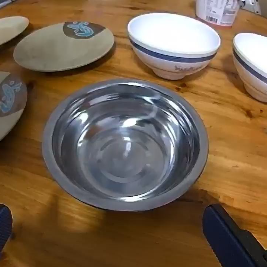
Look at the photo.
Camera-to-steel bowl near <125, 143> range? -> 0.210 m
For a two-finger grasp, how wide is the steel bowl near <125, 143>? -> 0.126 m
